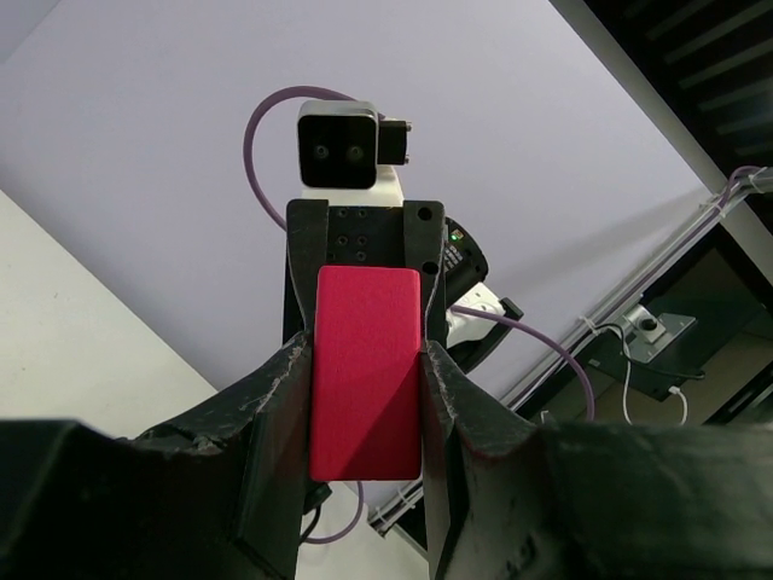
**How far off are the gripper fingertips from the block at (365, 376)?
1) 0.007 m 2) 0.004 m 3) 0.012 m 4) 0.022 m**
4)

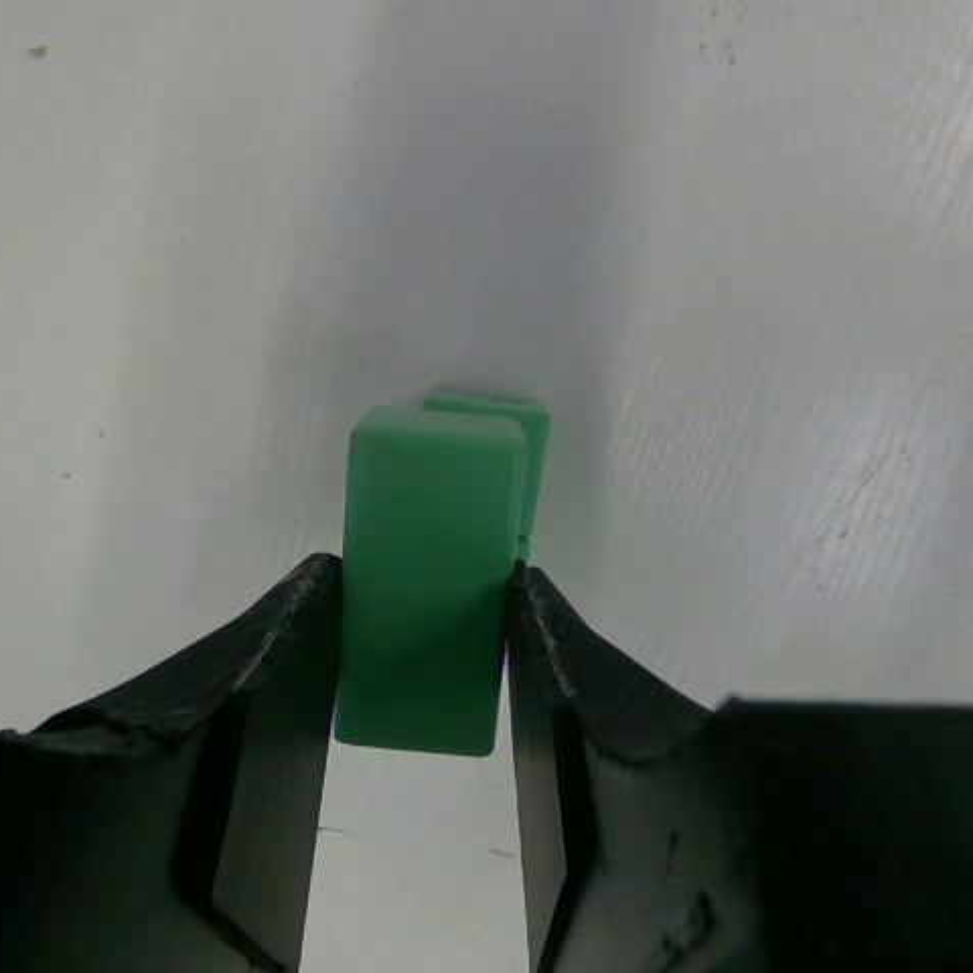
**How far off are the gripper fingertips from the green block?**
0.014 m

